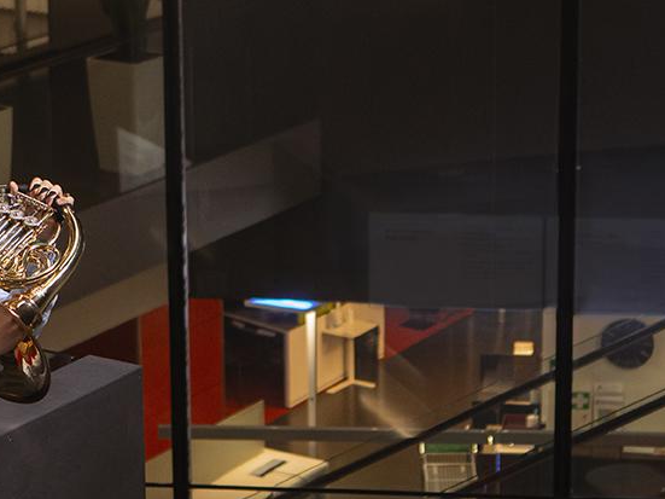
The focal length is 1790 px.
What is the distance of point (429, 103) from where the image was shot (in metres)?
6.14

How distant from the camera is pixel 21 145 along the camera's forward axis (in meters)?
6.39

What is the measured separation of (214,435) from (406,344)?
0.79 metres

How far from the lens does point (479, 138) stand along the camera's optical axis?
6.14 meters

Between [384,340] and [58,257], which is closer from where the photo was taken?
[58,257]

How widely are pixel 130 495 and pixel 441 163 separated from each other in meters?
2.89

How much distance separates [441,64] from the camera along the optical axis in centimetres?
610

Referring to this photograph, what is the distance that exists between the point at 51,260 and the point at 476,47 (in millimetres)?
3289

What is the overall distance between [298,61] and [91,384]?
2.97m

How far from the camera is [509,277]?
247 inches

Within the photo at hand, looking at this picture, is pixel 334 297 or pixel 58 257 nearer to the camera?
pixel 58 257

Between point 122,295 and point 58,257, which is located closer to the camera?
point 58,257

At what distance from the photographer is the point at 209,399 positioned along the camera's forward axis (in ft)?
21.3

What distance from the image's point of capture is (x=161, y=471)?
6.57 meters

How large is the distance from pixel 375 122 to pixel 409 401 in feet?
3.35

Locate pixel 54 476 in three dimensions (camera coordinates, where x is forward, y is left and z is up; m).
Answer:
(3.26, 0.51, -0.42)

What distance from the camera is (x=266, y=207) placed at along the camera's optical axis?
20.7 ft

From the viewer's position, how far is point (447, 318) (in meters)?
6.33

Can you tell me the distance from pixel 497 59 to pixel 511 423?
132 cm

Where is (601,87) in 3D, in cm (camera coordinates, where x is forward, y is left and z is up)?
(603, -90, 54)

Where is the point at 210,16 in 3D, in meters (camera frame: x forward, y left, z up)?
(6.14, 0.42, 0.80)
